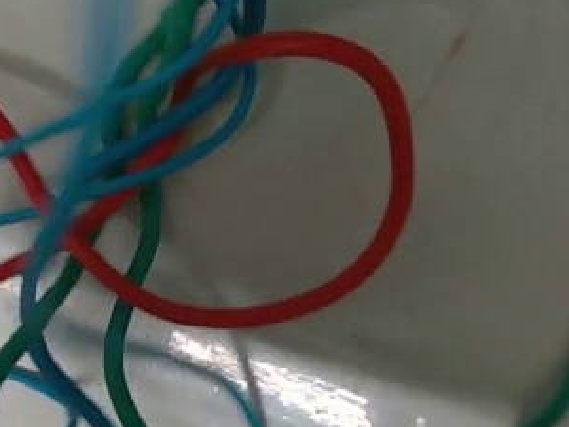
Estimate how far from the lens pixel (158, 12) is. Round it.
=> 0.11 m.
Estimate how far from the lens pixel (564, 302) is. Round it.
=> 0.12 m.
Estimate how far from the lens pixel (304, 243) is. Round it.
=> 0.12 m.
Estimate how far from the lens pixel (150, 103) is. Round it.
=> 0.11 m.
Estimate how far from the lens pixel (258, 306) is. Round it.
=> 0.12 m.
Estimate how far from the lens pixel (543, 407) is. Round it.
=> 0.12 m.
